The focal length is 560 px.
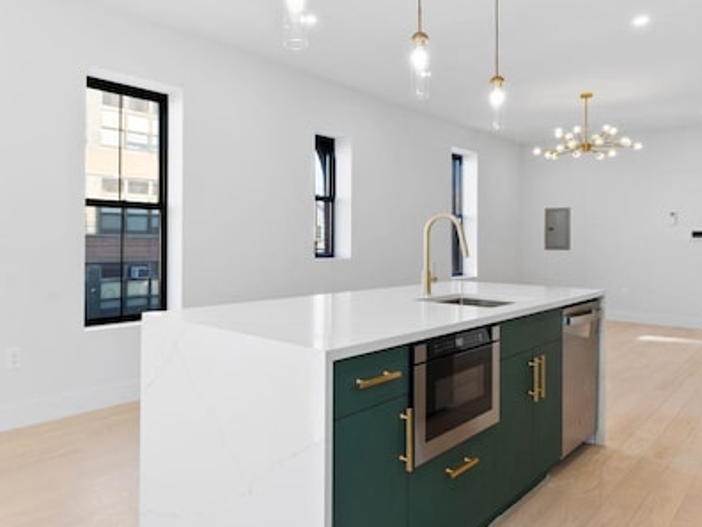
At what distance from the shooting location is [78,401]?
3444 mm

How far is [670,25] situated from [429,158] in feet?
9.73

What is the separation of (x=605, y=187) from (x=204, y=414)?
8.01m

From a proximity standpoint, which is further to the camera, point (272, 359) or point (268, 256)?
point (268, 256)

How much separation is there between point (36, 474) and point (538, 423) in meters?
2.32

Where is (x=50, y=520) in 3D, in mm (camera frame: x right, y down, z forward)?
(-1189, 1013, 2142)

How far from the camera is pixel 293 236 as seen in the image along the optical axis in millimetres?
4913

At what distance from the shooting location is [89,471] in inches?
103

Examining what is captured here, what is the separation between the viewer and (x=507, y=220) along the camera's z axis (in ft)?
28.5

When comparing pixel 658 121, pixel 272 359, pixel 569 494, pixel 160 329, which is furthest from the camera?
pixel 658 121

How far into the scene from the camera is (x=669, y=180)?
7912mm

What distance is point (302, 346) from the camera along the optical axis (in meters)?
1.44

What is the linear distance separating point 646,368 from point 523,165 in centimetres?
454

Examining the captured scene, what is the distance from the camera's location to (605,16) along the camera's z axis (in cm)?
397

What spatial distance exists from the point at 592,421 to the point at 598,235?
232 inches

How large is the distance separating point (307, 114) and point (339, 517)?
13.6ft

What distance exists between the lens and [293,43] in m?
2.14

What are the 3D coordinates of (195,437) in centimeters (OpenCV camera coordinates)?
(-49, 54, 174)

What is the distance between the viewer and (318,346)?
1.42 meters

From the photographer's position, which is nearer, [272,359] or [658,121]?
[272,359]

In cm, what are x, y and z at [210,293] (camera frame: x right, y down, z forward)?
(-109, 23, 422)

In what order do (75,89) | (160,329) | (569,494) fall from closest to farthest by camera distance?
(160,329)
(569,494)
(75,89)

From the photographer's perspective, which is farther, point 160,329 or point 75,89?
point 75,89
